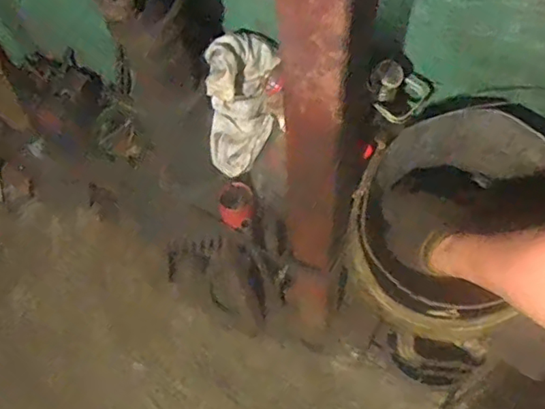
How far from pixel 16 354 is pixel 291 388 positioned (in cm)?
80.9

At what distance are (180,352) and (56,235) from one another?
583 millimetres

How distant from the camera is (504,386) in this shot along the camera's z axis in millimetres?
1289

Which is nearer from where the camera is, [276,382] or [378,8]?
[378,8]

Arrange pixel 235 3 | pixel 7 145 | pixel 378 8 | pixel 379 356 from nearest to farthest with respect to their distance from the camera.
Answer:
pixel 378 8, pixel 235 3, pixel 379 356, pixel 7 145

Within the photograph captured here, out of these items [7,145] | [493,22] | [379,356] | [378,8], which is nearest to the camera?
[493,22]

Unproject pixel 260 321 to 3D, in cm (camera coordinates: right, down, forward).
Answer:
(-3.2, 31.3, 145.7)

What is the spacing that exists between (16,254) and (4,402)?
1.479 feet

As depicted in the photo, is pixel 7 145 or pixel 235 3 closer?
pixel 235 3

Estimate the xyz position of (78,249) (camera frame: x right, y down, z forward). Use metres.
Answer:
(-0.613, 0.141, 1.715)

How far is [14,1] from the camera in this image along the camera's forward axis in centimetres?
133.2

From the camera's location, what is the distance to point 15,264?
1.697m

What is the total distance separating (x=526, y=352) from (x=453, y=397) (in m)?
0.609

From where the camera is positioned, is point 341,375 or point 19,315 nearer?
point 341,375

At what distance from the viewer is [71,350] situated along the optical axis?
1597 mm

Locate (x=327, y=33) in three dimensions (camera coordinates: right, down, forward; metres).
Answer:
(0.050, -0.154, 0.492)

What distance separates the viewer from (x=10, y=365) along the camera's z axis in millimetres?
1553

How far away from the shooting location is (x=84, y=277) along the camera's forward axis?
5.631 ft

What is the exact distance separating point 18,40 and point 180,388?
3.269 feet

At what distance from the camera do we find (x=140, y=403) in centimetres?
143.0

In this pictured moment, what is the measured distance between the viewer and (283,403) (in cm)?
139.3

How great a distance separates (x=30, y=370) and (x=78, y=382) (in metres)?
0.160

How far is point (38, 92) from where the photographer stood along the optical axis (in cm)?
148.3
